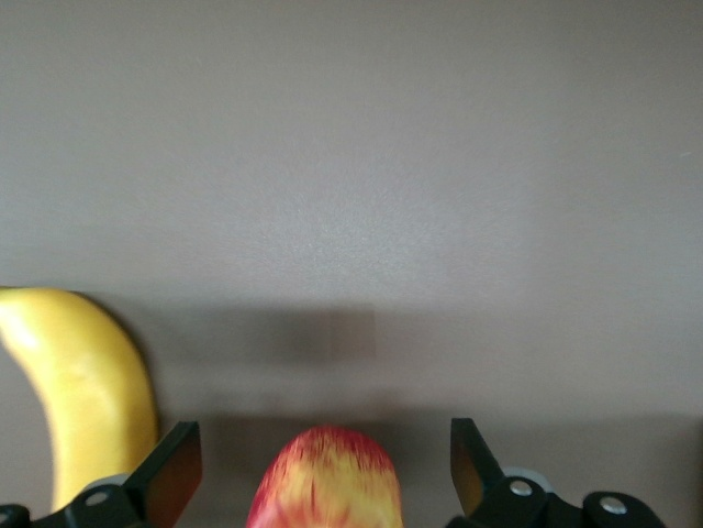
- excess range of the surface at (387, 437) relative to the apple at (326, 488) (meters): 0.05
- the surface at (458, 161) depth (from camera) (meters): 0.23
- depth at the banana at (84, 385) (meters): 0.19
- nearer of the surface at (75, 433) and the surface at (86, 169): surface at (75, 433)
